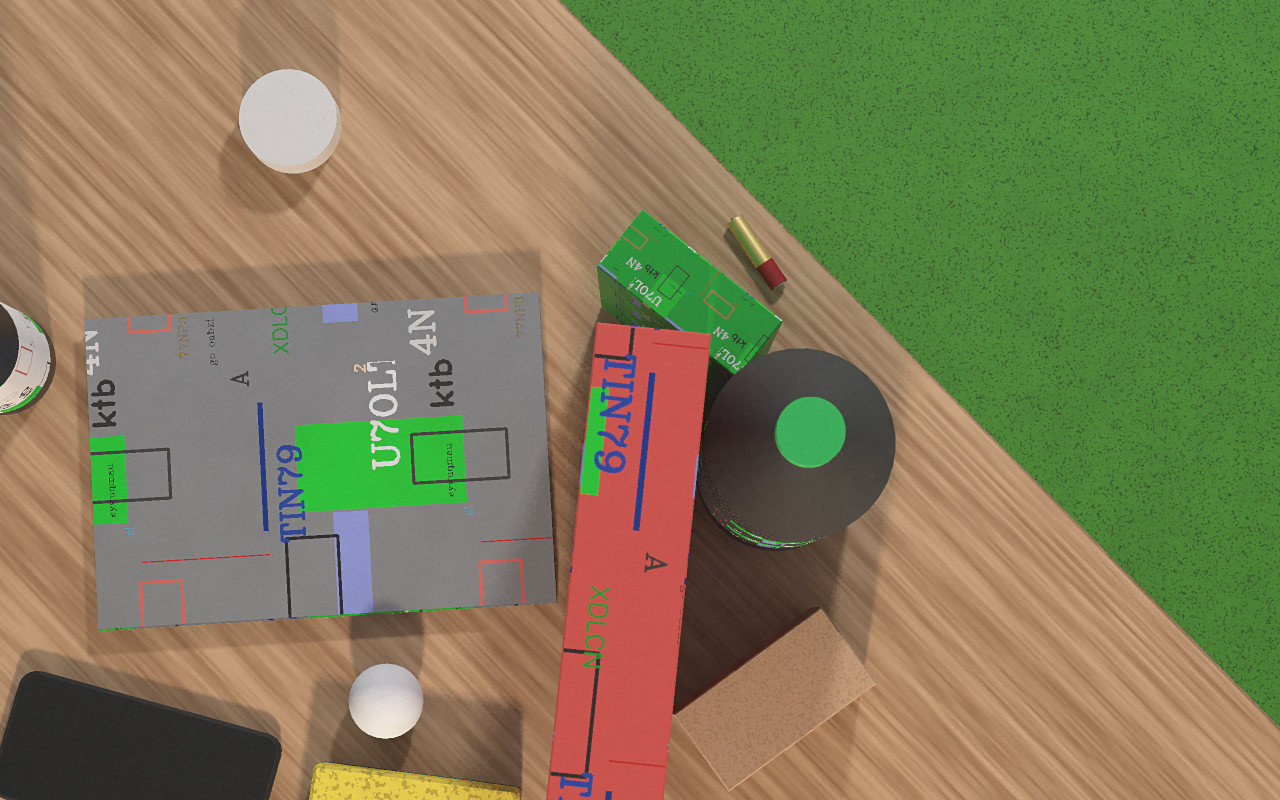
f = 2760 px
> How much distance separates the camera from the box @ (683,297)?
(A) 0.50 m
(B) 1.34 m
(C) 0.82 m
(B)
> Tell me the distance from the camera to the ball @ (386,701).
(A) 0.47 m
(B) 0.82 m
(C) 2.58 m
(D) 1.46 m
(D)
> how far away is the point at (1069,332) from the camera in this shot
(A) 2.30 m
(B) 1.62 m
(A)
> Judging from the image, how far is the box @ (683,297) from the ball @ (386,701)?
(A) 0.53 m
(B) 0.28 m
(B)
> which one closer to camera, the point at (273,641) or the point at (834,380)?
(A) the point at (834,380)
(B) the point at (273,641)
(A)
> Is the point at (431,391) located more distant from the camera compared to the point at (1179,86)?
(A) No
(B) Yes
(A)
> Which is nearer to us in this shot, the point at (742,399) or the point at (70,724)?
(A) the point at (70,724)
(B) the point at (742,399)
(B)
